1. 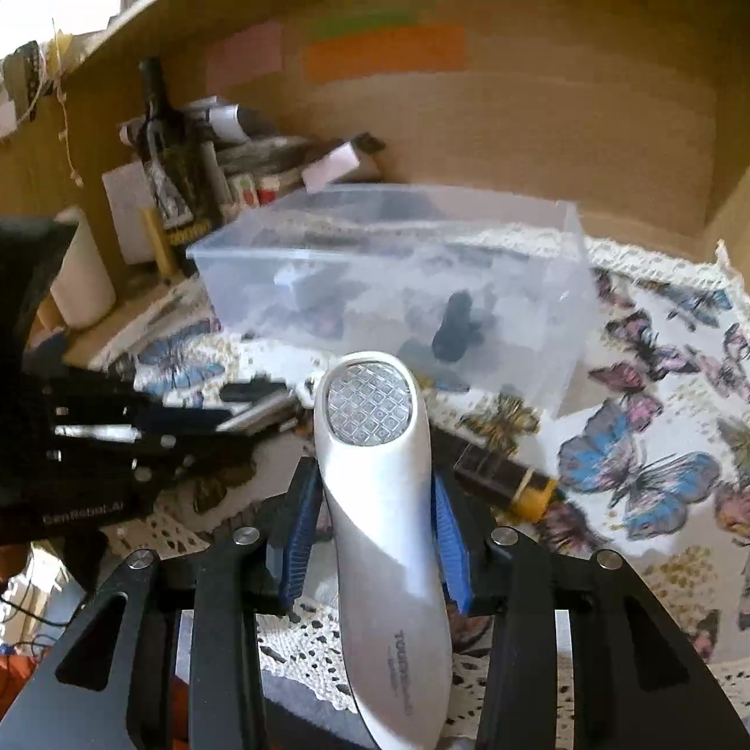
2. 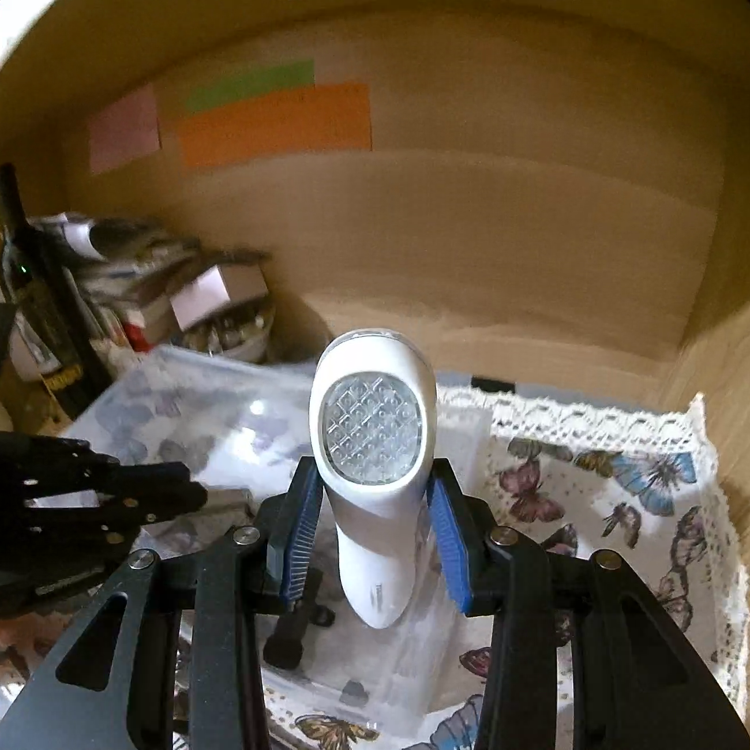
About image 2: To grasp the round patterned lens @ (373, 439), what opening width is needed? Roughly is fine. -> Maybe 3cm.
